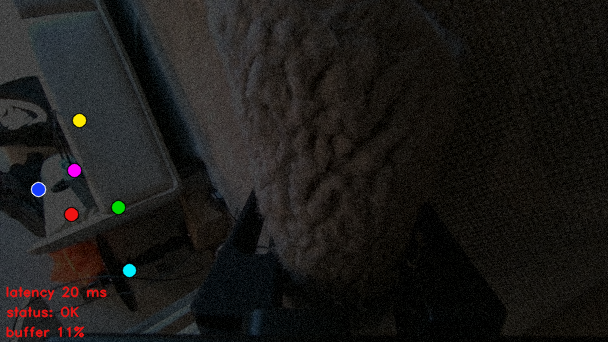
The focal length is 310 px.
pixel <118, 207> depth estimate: 784 mm
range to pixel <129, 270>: 979 mm
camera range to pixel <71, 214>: 809 mm
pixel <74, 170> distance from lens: 787 mm
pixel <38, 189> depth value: 956 mm
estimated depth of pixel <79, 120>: 787 mm
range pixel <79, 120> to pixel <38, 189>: 353 mm
